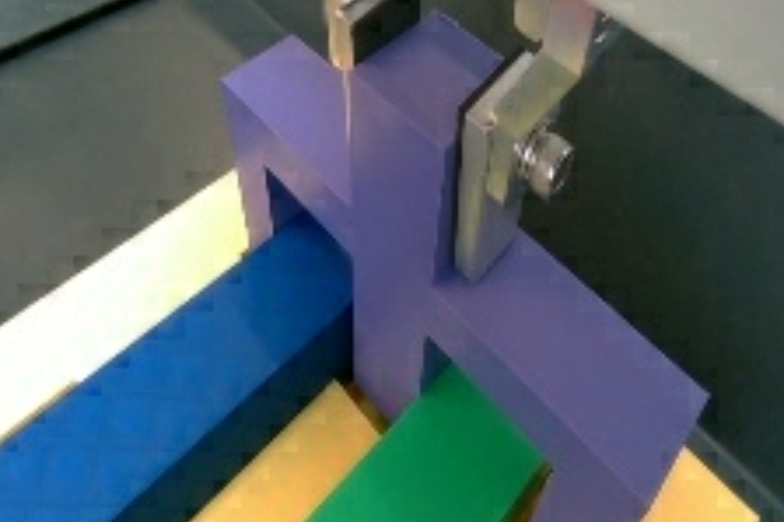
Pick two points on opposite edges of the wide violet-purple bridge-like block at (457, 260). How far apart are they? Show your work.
Actual span ~ 15.5 cm
Opposite edges: (295, 39), (642, 510)
Apparent span = sqrt((642 - 295)**2 + (510 - 39)**2) = 585 px
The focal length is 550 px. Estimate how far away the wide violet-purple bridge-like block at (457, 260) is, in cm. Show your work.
Depth = focal length * actual span / apparent span = 550 * 15.5 / 585 = 14.6 cm
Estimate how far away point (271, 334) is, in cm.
17.8
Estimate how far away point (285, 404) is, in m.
0.184
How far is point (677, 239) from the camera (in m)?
0.255
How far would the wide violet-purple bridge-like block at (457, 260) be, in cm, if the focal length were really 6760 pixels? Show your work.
Depth = focal length * actual span / apparent span = 6760 * 15.5 / 585 = 179.1 cm
